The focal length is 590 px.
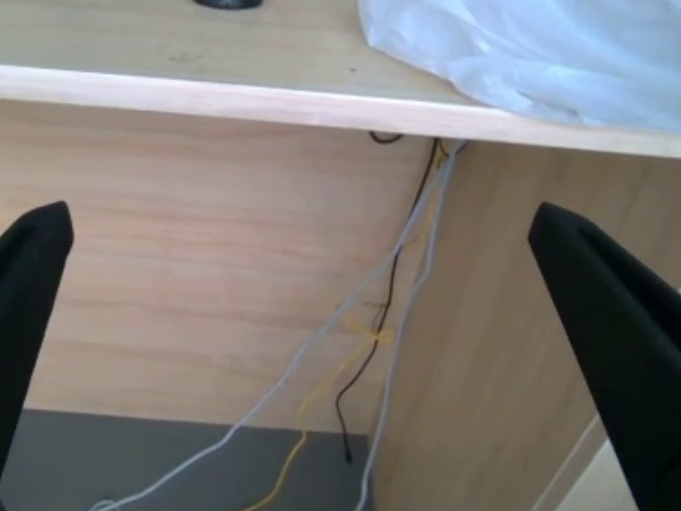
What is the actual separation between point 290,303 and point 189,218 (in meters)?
0.217

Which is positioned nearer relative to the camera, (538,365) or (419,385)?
(538,365)

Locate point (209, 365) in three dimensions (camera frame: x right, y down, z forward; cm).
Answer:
(-23.1, 19.2, 101.7)

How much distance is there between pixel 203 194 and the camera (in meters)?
0.807

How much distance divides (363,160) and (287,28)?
16.76 inches

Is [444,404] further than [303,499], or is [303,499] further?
[303,499]

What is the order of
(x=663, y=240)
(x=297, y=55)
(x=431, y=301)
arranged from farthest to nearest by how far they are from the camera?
(x=431, y=301) → (x=663, y=240) → (x=297, y=55)

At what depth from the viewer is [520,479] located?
587 mm

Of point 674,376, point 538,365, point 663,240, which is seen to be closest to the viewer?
point 674,376

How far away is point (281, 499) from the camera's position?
1.018m

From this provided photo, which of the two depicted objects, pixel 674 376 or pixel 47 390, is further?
pixel 47 390

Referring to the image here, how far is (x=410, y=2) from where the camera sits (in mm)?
330

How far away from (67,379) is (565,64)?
1.003 meters

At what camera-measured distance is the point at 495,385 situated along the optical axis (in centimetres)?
64.6

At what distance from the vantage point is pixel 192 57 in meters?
0.322

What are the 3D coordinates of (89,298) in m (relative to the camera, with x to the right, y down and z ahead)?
(-0.403, 0.070, 0.910)

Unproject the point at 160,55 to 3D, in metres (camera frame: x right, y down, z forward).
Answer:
(-0.101, -0.111, 0.319)

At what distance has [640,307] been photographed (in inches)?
4.21

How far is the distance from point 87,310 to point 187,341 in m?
0.171

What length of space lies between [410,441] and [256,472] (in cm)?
31.1

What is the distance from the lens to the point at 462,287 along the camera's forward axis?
73.0 centimetres

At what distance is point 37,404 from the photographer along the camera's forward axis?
107.2cm

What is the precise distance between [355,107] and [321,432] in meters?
0.890
